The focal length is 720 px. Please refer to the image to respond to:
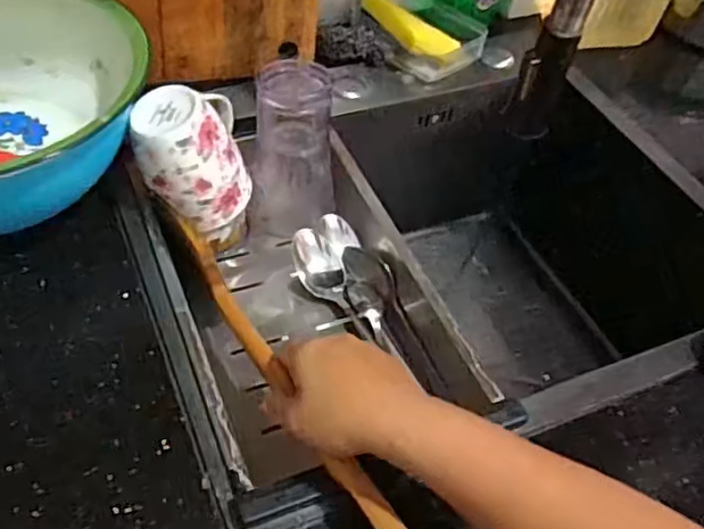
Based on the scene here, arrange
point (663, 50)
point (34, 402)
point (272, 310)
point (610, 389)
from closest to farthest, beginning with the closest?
1. point (34, 402)
2. point (610, 389)
3. point (272, 310)
4. point (663, 50)

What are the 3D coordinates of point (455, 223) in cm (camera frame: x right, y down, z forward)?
(12.9, -5.4, 92.6)

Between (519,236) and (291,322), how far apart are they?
0.391 m

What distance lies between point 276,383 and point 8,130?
0.319 meters

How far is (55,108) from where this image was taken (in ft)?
1.995

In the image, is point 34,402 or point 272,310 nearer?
point 34,402

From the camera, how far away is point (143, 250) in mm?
564

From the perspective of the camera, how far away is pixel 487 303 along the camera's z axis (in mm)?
899

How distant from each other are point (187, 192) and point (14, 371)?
0.183 metres

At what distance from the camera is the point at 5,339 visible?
50.8cm

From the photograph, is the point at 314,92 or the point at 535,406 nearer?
the point at 535,406

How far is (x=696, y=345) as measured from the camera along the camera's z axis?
58.2 centimetres

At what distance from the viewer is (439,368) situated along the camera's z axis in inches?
22.07

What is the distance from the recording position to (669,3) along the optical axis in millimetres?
843

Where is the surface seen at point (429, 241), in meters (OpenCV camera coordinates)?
(0.096, -0.031, 0.930)

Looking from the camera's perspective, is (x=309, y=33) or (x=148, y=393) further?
(x=309, y=33)

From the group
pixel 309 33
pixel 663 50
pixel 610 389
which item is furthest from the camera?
pixel 663 50

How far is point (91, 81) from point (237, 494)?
15.43 inches

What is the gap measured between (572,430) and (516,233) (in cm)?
40.1

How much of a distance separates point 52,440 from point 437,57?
525 mm

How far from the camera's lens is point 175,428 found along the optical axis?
476 millimetres

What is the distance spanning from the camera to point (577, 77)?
78.8cm

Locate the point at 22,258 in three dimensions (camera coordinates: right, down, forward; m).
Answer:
(-0.266, -0.005, 0.558)
